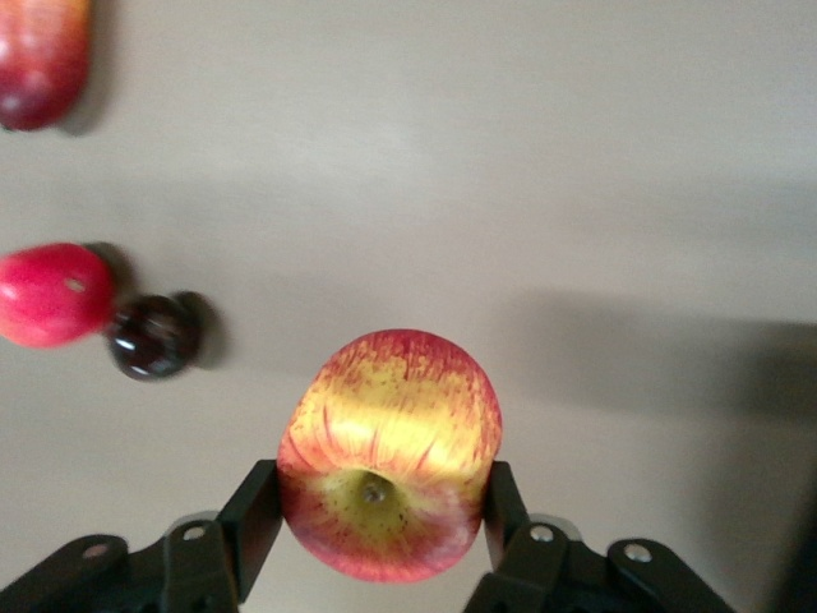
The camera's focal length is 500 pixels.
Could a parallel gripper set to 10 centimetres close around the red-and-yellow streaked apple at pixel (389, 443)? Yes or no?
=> Yes.
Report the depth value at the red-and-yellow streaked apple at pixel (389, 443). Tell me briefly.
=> It's roughly 13.1 centimetres from the lens.
